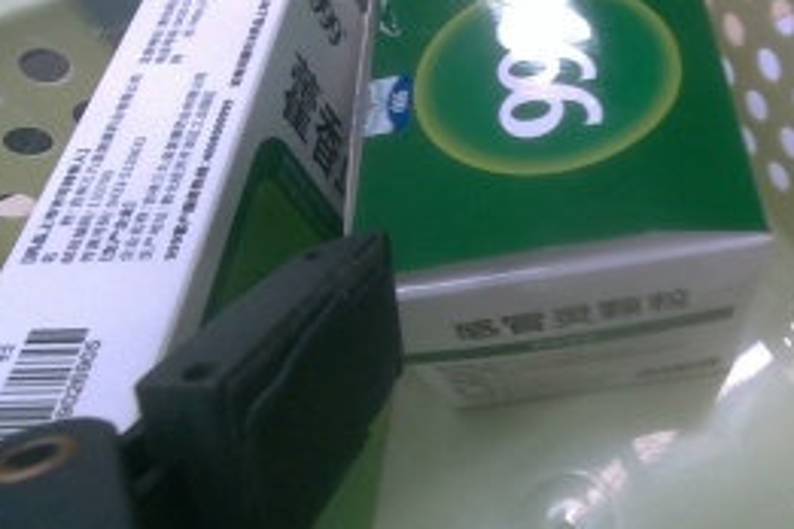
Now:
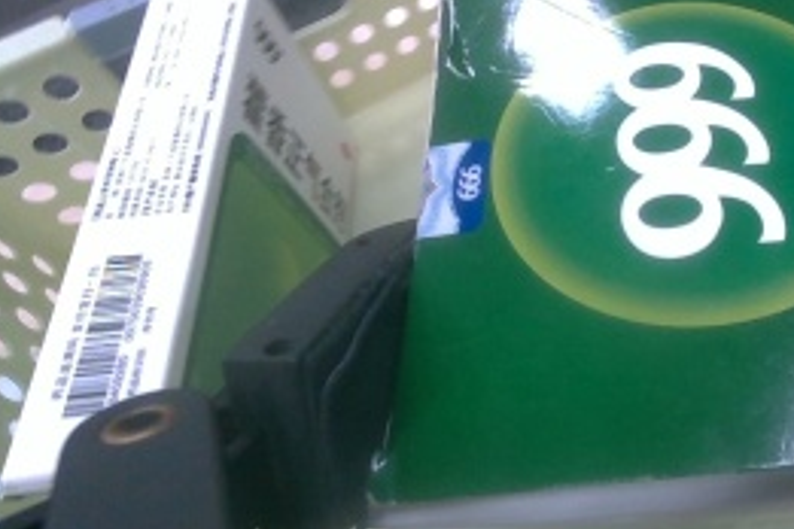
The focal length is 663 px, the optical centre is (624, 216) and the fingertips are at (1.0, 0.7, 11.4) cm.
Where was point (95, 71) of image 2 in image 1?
[93, 46]
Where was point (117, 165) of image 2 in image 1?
[78, 176]
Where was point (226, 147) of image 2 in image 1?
[249, 159]
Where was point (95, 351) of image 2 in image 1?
out of view
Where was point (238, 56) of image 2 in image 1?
[284, 24]
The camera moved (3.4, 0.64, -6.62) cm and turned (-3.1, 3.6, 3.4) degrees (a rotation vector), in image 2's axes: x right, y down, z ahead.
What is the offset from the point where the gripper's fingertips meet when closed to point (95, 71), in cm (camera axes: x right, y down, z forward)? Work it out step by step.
Same point in image 1: (93, 46)
Lens distortion: small
With the camera's turn undone = (93, 46) rotated by (3.1, -3.6, -3.4) degrees = (1, 32)
Shift in x = 1 − 95 = -94 px
Pixels from centre = 1 − 624 = -623 px
Depth = (focal length × move right − pixels from centre × move ahead) / shift = (663 × 3.4 − (-623) × (-6.62)) / (-94) = (2254.2 − 4124.26) / (-94) = -1870.06 / (-94) = 19.9 cm
Right of the camera ≈ -16.1 cm
Down from the camera ≈ -4.4 cm
Offset = (right, down, depth) − fingertips = (-16.1, -4.4, 19.9) − (1.0, 0.7, 11.4) = (-17.1, -5.1, 8.5) cm
Would closing now pinch that exact spot? no
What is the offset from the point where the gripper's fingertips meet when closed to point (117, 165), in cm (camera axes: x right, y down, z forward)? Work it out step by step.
Same point in image 1: (78, 176)
Lens distortion: small
With the camera's turn undone = (78, 176) rotated by (3.1, -3.6, -3.4) degrees = (-1, 172)
Shift in x = -1 − 117 = -118 px
Pixels from centre = -1 − 624 = -625 px
Depth = (focal length × move right − pixels from centre × move ahead) / shift = (663 × 3.4 − (-625) × (-6.62)) / (-118) = (2254.2 − 4137.5) / (-118) = -1883.3 / (-118) = 16.0 cm
Right of the camera ≈ -12.4 cm
Down from the camera ≈ -1.2 cm
Offset = (right, down, depth) − fingertips = (-12.4, -1.2, 16.0) − (1.0, 0.7, 11.4) = (-13.4, -1.9, 4.6) cm
Would closing now pinch that exact spot? no
